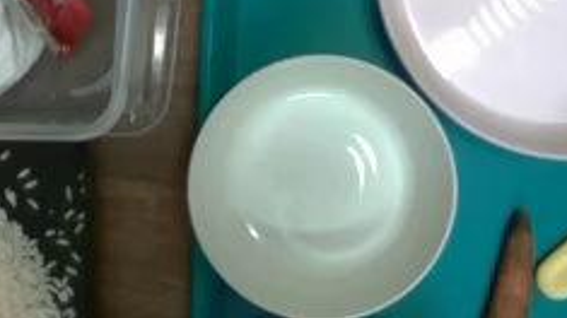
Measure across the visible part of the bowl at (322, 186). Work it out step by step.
Actual size ≈ 12.5 cm
Opposite edges: (189, 187), (457, 187)
Apparent size = 457 - 189 = 268 px
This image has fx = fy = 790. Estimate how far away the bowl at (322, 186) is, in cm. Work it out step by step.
Distance from the camera = focal length · actual size / apparent size = 790 · 12.5 / 268 = 36.8 cm
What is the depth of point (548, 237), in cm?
38.8
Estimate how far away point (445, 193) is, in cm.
36.7
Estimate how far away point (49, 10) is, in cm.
35.9
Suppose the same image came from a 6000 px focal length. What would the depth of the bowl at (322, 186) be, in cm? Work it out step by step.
Distance from the camera = focal length · actual size / apparent size = 6000 · 12.5 / 268 = 279.9 cm
